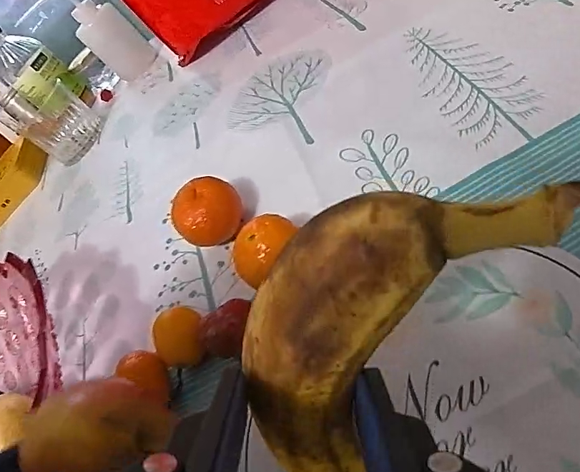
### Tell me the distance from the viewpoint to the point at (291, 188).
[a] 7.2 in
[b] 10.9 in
[b] 10.9 in

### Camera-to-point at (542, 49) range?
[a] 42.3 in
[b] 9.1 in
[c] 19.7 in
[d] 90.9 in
[b] 9.1 in

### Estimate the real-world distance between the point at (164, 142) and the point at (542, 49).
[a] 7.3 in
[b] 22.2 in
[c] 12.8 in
[c] 12.8 in

